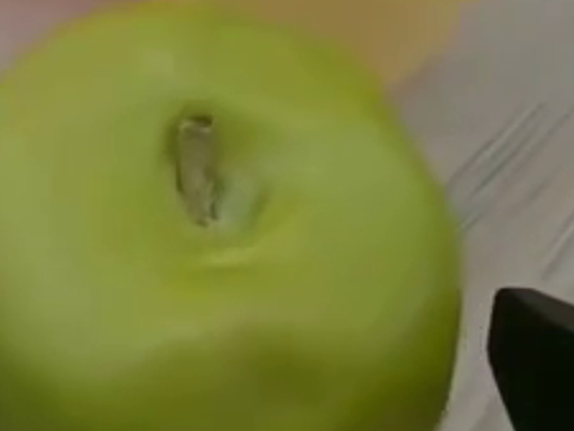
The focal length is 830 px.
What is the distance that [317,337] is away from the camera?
0.086 meters

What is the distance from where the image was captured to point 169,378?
0.081m

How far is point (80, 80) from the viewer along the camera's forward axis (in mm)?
94

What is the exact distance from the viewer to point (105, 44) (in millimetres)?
97

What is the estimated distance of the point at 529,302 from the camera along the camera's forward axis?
0.108 metres

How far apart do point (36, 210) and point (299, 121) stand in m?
0.032

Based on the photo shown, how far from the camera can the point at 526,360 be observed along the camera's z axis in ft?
0.350

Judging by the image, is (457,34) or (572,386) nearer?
(572,386)

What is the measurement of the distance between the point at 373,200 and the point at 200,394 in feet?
0.096

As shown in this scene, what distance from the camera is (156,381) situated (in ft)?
0.265

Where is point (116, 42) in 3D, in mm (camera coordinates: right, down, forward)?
(-21, -21, 98)

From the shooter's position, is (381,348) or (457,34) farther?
(457,34)

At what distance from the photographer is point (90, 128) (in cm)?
9.1

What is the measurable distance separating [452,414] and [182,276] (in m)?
0.087

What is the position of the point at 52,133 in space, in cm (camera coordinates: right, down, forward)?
(-2.6, -0.9, 9.0)

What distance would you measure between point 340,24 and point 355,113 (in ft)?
0.231

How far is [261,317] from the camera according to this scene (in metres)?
0.085

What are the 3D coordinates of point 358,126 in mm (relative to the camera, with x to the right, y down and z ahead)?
(8, -11, 100)

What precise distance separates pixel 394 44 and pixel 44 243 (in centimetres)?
11.1

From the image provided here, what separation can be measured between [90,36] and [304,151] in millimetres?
30
